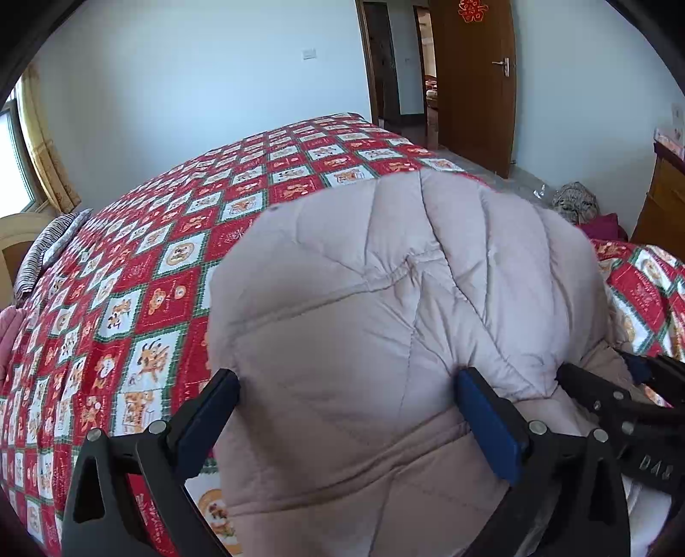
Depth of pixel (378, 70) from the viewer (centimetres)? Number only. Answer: 264.2
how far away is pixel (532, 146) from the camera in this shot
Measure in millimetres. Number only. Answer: 1367
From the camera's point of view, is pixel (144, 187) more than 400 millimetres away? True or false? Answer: true
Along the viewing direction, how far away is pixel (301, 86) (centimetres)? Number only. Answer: 150.5
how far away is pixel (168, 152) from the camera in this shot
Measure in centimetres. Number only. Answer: 145.6
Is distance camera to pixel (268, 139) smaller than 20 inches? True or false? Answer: false
